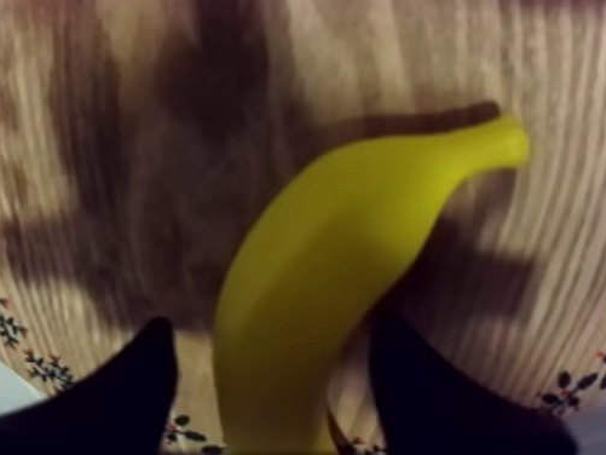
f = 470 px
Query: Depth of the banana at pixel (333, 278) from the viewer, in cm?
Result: Roughly 9.6 cm
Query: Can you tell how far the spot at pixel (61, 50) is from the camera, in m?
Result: Roughly 0.103 m
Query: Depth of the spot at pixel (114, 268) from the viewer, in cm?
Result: Roughly 13.6 cm
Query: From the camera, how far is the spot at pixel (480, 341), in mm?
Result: Roughly 136 mm
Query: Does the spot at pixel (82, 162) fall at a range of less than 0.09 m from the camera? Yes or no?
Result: No
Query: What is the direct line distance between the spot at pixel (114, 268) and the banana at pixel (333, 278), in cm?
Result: Roughly 7.5 cm
